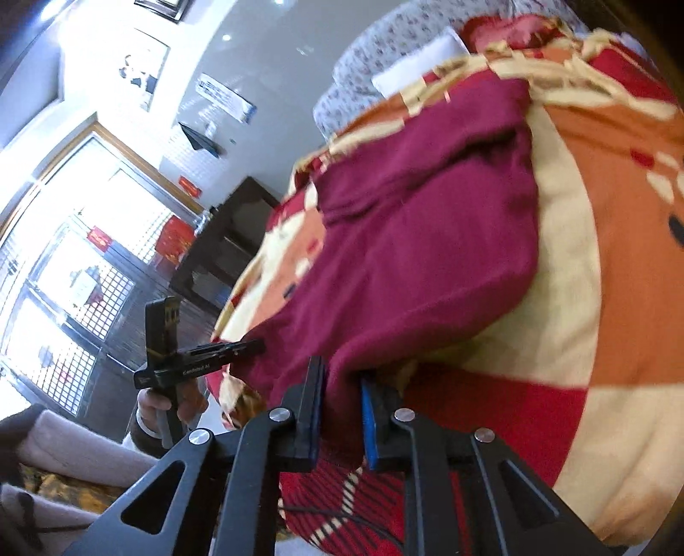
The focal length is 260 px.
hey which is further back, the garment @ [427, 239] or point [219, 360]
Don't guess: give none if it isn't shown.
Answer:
point [219, 360]
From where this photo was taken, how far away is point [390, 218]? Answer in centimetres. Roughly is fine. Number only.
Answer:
31
